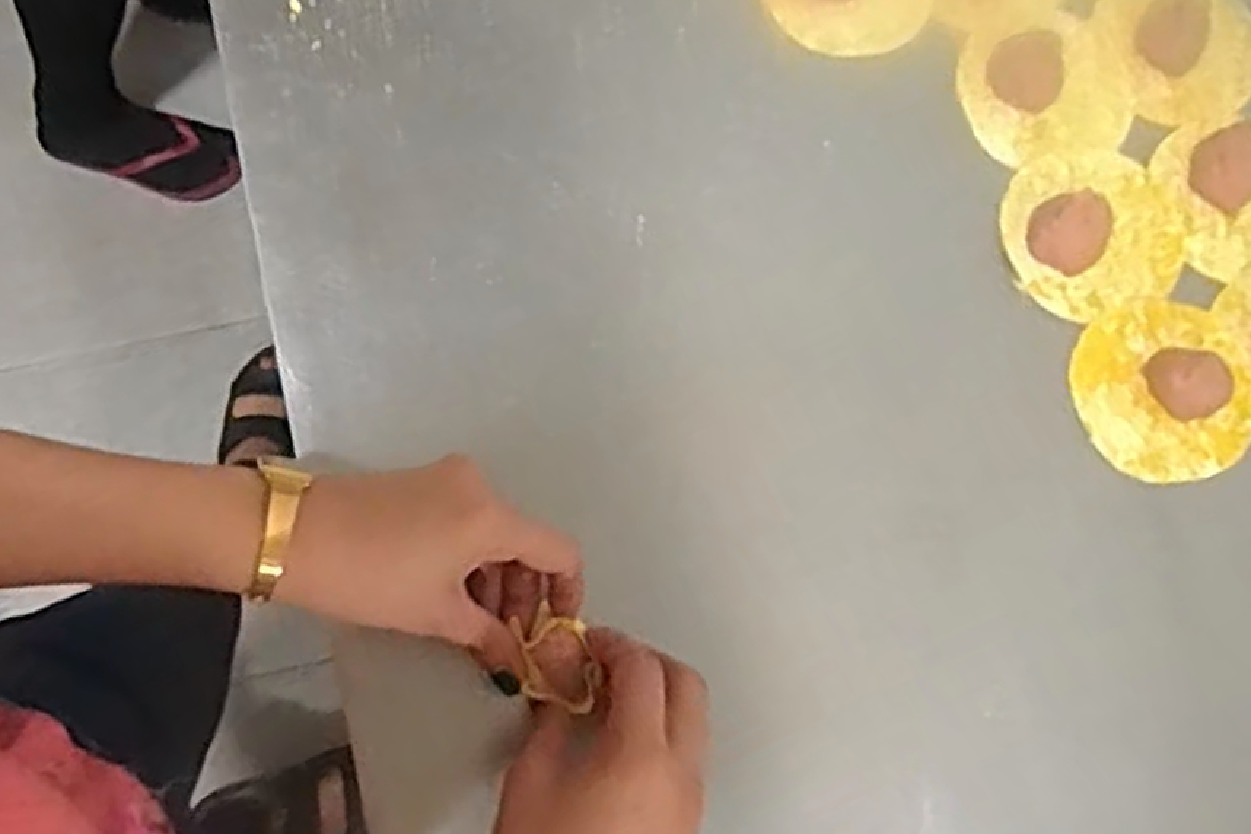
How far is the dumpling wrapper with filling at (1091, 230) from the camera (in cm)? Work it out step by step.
Opposite edges: (999, 237), (1182, 237)
True size: about 8.5 cm
Size in the image = 1182 - 999 = 183 px
Focal length: about 1140 px
Distance = focal length * true size / size in the image = 1140 * 8.5 / 183 = 53.0 cm
